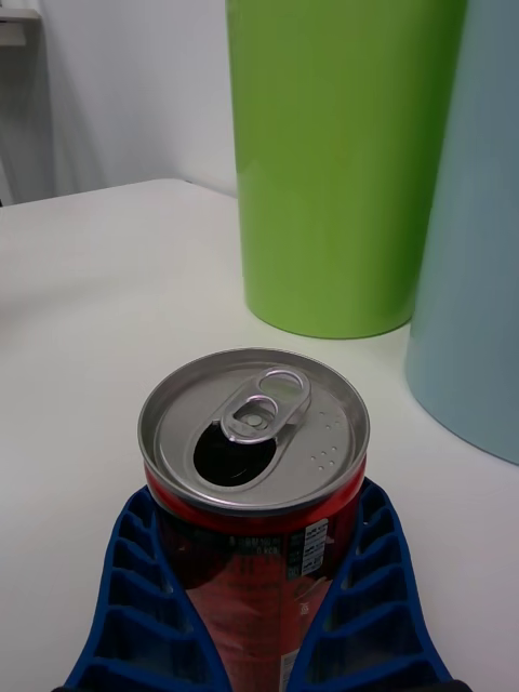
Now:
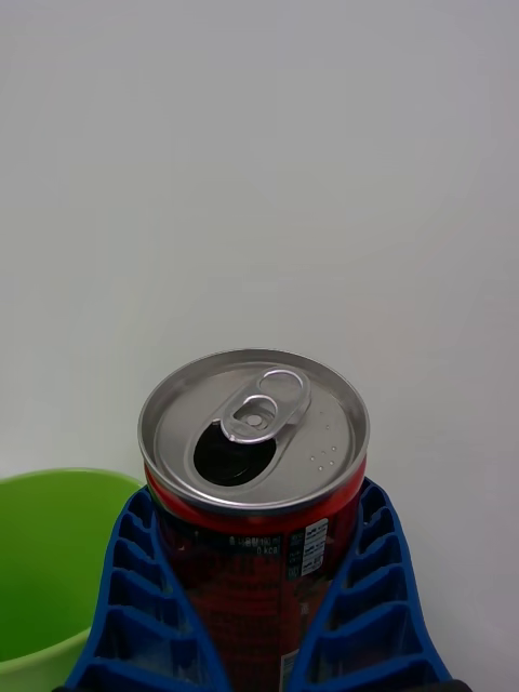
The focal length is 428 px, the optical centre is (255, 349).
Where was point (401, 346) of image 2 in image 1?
out of view
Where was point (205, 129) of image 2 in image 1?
out of view
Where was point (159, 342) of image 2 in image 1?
out of view
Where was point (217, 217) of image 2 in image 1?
out of view
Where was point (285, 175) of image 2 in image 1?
out of view
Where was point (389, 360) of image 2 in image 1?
out of view
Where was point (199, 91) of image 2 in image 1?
out of view
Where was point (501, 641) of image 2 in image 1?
out of view
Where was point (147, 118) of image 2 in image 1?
out of view
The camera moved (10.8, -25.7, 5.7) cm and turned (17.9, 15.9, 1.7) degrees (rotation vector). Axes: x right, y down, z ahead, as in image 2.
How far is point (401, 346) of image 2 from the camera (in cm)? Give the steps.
In image 1: out of view, so can't triangulate
Depth ~ 27.2 cm
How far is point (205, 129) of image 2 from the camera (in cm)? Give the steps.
In image 1: out of view, so can't triangulate
Depth ~ 32.0 cm
